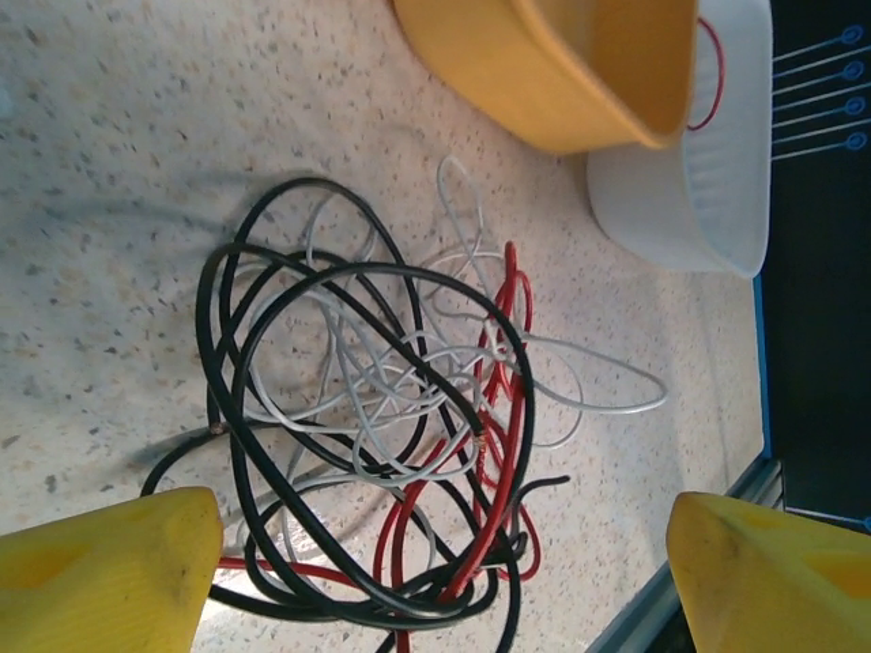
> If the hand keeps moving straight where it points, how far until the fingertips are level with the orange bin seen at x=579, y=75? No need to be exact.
Approximately 15 centimeters
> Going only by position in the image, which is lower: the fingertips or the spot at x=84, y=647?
The spot at x=84, y=647
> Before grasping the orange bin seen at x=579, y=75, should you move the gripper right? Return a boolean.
True
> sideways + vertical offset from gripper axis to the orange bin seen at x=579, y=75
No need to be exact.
Right 5 centimeters, up 7 centimeters
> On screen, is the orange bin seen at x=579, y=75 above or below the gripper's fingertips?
Above
